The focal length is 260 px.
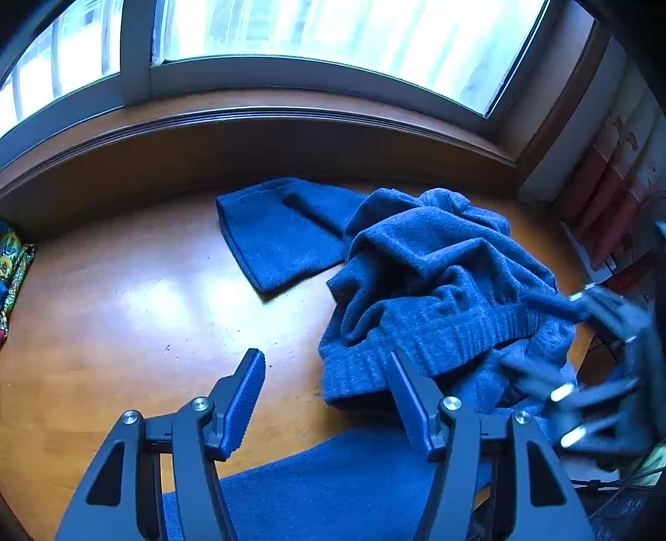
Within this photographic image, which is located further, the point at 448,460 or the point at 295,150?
the point at 295,150

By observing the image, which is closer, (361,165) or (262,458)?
(262,458)

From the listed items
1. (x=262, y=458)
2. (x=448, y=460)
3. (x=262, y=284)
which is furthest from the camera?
(x=262, y=284)

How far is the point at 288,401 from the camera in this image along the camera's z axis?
0.518ft

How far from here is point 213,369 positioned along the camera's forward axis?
0.15 m

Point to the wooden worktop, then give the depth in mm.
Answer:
(125,299), 158 mm

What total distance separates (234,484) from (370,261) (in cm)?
16.0

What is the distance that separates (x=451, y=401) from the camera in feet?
0.23

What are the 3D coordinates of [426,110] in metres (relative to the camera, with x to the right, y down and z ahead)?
(0.167, -0.294, 0.341)

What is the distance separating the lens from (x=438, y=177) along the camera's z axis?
34.6 cm

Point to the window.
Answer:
[333,29]

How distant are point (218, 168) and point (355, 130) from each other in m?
0.15

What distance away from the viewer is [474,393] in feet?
0.38

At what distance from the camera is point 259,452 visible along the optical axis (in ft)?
0.44

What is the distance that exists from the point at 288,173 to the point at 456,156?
0.25 meters

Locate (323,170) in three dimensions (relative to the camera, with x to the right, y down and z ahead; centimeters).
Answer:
(-0.5, -13.0, 27.7)

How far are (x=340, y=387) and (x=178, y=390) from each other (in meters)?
0.11

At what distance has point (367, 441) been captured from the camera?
5.77 inches

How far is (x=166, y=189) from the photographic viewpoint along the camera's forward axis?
21.9cm
